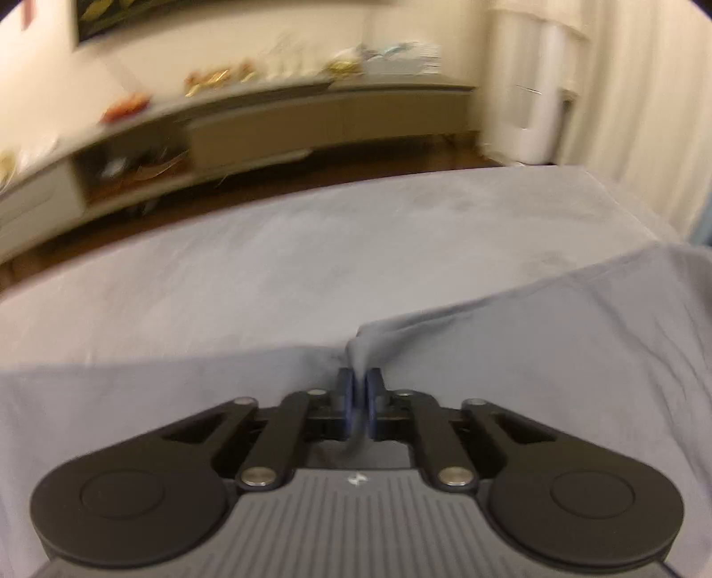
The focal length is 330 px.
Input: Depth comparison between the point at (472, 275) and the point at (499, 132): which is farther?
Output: The point at (499, 132) is the more distant one.
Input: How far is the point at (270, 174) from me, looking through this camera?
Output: Depth: 1.347 metres.
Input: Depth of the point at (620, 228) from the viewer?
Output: It's 0.293 metres away.
